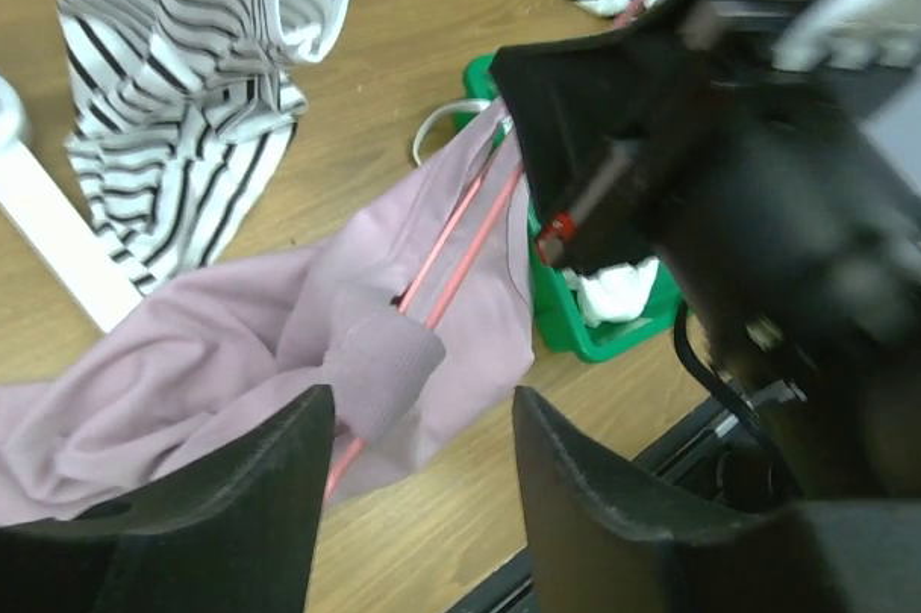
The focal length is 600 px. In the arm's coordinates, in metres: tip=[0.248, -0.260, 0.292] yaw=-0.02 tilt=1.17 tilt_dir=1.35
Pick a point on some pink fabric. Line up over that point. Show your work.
Pink fabric: pixel (234, 338)
Going straight down, the gripper lands at: (267, 445)
Offset right in the picture ~ -0.028 m
Offset up in the picture ~ 0.063 m
Picture right, in the arm's axes = (cos(yaw), sin(yaw)) = (cos(-0.02), sin(-0.02)) = (1.000, -0.020)
Picture up, in the arm's axes = (-sin(yaw), cos(yaw)) = (0.020, 1.000)
Move = offset right * picture right + offset up * picture up = -0.028 * (1.000, -0.020) + 0.063 * (0.020, 1.000) = (-0.027, 0.064) m
New position = tip + move = (0.248, -0.260) + (-0.027, 0.064) = (0.221, -0.196) m
Length of the move = sqrt((-0.027)**2 + 0.064**2) = 0.069 m
Lined up to begin with (within 0.02 m)? 0.069 >= 0.02, so no
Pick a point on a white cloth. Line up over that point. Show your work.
White cloth: pixel (182, 40)
Going straight down, the gripper lands at: (267, 445)
Offset right in the picture ~ -0.073 m
Offset up in the picture ~ 0.187 m
Picture right, in the arm's axes = (cos(yaw), sin(yaw)) = (cos(-0.02), sin(-0.02)) = (1.000, -0.020)
Picture up, in the arm's axes = (-sin(yaw), cos(yaw)) = (0.020, 1.000)
Move = offset right * picture right + offset up * picture up = -0.073 * (1.000, -0.020) + 0.187 * (0.020, 1.000) = (-0.069, 0.188) m
New position = tip + move = (0.248, -0.260) + (-0.069, 0.188) = (0.179, -0.072) m
Length of the move = sqrt((-0.069)**2 + 0.188**2) = 0.200 m
Lined up to begin with (within 0.02 m)? 0.200 >= 0.02, so no
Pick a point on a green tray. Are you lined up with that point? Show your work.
Green tray: pixel (562, 330)
Going straight down, the gripper lands at: (267, 445)
Offset right in the picture ~ 0.211 m
Offset up in the picture ~ 0.089 m
Picture right, in the arm's axes = (cos(yaw), sin(yaw)) = (cos(-0.02), sin(-0.02)) = (1.000, -0.020)
Picture up, in the arm's axes = (-sin(yaw), cos(yaw)) = (0.020, 1.000)
Move = offset right * picture right + offset up * picture up = 0.211 * (1.000, -0.020) + 0.089 * (0.020, 1.000) = (0.213, 0.085) m
New position = tip + move = (0.248, -0.260) + (0.213, 0.085) = (0.461, -0.175) m
Length of the move = sqrt(0.213**2 + 0.085**2) = 0.229 m
Lined up (within 0.02 m)? 0.229 >= 0.02, so no
